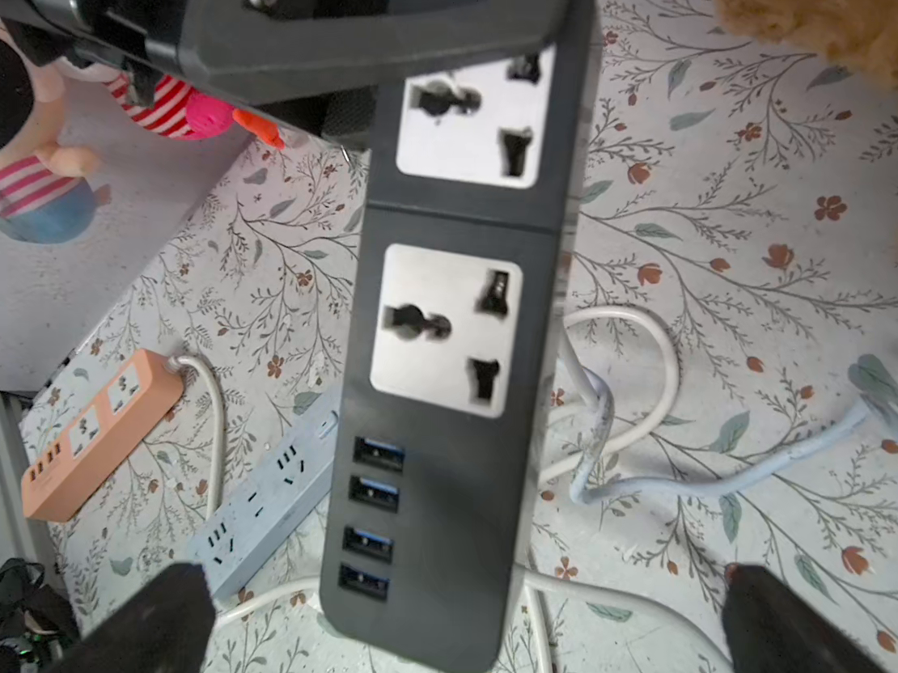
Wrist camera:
<question>How far does the hand have to reach forward to get level with the power strip at (453,318)? Round it. Say it as you would aloud.</question>
<answer>Five centimetres</answer>
